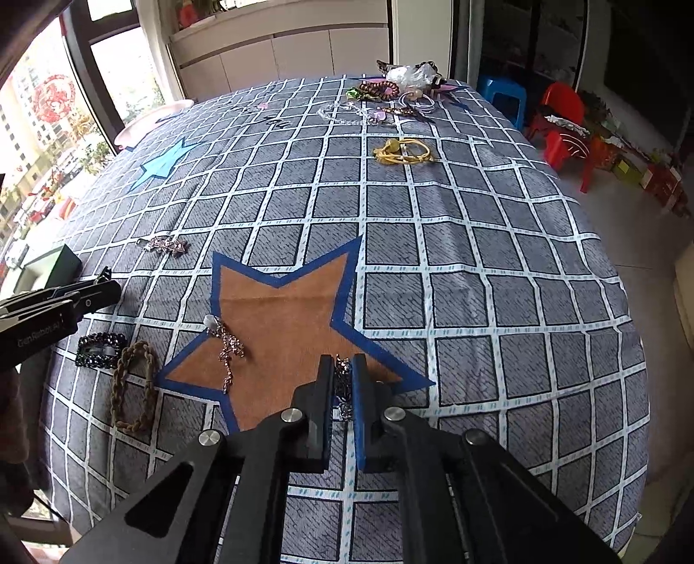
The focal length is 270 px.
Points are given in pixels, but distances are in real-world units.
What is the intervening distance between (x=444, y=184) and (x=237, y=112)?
366mm

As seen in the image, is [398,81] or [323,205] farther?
[398,81]

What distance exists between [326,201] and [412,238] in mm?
73

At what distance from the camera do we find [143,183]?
10.62 inches

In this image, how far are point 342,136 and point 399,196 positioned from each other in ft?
0.393

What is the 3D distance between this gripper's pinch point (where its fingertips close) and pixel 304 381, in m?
0.021

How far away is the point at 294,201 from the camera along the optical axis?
7.97 inches

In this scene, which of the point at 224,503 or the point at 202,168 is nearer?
the point at 224,503

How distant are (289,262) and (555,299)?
18.7cm

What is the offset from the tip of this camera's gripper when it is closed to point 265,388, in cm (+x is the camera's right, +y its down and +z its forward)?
(-4.0, 1.3, 0.3)

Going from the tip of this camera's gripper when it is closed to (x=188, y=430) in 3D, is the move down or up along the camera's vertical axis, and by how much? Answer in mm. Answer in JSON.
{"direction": "down", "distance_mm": 40}

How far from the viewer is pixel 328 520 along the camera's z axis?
9.6cm

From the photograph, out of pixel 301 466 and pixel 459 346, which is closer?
pixel 301 466

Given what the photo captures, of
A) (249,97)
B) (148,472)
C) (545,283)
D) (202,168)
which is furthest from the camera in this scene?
(249,97)

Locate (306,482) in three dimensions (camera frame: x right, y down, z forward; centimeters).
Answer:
(-1.6, 9.1, 10.7)

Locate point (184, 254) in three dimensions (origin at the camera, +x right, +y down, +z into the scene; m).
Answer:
(-0.126, -0.034, 0.188)

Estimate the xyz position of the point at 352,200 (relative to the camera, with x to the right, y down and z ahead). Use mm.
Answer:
(10, -74, 197)

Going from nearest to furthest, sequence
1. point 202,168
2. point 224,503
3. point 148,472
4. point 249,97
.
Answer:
point 224,503, point 148,472, point 202,168, point 249,97

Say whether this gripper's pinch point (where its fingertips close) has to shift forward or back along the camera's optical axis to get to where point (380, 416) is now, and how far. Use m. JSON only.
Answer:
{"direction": "back", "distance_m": 0.054}

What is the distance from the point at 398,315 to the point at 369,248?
5.0 centimetres

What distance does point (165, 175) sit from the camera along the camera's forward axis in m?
0.267

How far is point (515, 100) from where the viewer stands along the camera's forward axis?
3.065ft

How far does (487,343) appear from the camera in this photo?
0.133 meters

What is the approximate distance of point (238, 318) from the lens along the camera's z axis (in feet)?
0.506

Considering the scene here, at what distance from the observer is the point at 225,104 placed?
1.279ft

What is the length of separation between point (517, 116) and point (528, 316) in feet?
5.340

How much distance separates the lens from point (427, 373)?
0.425 feet
